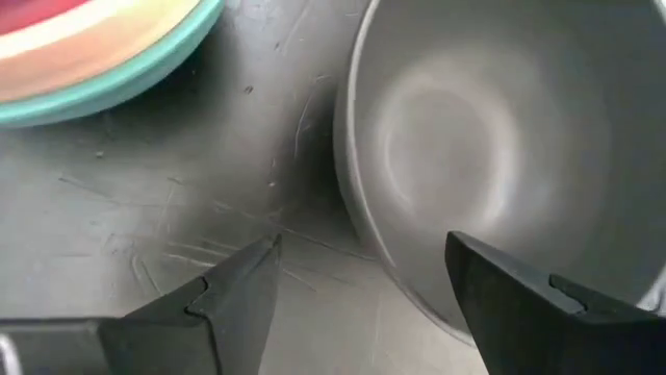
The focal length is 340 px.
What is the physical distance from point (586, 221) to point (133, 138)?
203 mm

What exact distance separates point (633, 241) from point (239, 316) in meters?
0.16

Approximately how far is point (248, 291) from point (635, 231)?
0.522 ft

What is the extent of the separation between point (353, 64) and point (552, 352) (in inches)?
3.11

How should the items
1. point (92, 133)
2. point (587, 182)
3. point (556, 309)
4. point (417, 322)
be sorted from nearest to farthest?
1. point (556, 309)
2. point (92, 133)
3. point (587, 182)
4. point (417, 322)

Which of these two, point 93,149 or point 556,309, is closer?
point 556,309

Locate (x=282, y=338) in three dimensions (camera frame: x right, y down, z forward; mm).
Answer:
(-25, 70, 159)

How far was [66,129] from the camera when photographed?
0.434ft

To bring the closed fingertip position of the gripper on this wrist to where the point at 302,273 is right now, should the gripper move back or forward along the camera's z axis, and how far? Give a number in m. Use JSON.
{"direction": "forward", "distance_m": 0.053}

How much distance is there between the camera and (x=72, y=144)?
13.3cm

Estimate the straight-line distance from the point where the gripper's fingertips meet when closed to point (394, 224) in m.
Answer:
0.06

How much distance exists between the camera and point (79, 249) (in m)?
0.13

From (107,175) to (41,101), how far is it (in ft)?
0.23

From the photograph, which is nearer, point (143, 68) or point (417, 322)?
point (143, 68)

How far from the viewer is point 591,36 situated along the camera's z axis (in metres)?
0.14

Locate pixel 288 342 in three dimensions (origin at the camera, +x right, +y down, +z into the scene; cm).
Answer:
(-2.2, 7.2, 16.0)

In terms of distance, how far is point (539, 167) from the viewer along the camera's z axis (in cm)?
17.0

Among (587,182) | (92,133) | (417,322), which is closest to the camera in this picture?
(92,133)

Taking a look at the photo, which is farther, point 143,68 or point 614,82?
point 614,82

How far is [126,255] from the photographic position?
139 mm

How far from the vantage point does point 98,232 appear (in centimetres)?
13.6

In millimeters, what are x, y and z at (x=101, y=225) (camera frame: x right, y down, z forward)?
(-95, 14, 136)

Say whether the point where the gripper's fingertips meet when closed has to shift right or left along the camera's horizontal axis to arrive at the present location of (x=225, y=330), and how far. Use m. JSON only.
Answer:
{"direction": "left", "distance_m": 0.031}

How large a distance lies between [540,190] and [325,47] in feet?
0.42

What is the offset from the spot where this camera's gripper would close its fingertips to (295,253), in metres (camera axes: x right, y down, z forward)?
(-0.030, 0.011, 0.052)

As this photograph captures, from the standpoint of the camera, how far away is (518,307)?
0.07m

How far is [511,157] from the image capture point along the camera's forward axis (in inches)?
6.88
